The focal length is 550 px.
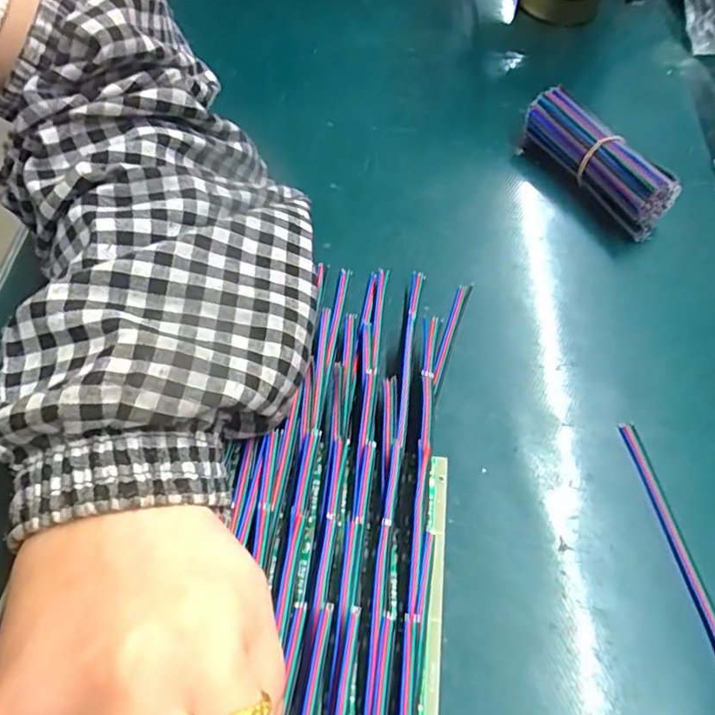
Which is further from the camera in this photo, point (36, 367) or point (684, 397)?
point (684, 397)

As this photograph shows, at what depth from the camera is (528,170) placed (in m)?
0.329

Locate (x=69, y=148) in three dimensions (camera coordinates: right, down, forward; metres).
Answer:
(-0.121, -0.088, 0.231)

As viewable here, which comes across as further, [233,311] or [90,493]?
[233,311]

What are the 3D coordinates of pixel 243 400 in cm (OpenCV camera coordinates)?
(-4.0, 1.5, 19.3)

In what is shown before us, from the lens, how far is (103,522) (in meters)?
0.167

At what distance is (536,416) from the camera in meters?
0.252

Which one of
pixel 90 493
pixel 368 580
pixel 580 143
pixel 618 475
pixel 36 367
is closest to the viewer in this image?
pixel 90 493

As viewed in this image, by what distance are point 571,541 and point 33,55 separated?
0.973ft

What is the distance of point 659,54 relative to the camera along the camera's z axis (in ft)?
1.321

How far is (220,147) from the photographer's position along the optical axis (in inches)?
10.50

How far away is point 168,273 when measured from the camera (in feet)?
0.664

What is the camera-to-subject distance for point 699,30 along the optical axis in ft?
1.267

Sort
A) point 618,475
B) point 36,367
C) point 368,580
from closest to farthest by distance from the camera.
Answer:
point 36,367, point 368,580, point 618,475

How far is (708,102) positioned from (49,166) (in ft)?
1.431

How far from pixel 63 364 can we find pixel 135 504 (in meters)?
0.056

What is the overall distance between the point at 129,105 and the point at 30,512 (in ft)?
0.544

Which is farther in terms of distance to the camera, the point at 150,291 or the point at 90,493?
the point at 150,291

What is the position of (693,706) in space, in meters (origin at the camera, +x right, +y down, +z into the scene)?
(0.118, 0.123, 0.193)

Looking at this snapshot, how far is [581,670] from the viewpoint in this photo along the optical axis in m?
0.201

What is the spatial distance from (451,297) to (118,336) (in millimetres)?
164

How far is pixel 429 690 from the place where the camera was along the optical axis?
0.647 ft
